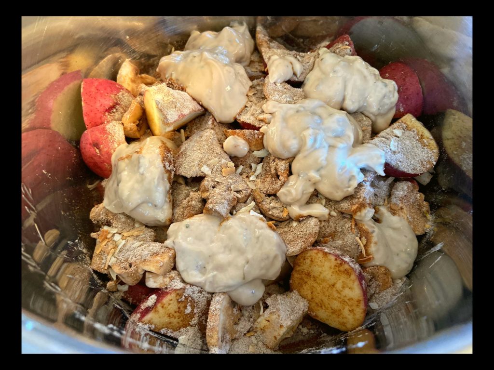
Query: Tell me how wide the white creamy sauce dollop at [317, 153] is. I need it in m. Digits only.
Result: 0.053
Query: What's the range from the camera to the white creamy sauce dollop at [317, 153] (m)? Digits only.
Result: 0.249
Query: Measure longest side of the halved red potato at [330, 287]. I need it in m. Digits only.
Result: 0.045
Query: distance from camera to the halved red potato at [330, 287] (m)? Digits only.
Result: 0.244
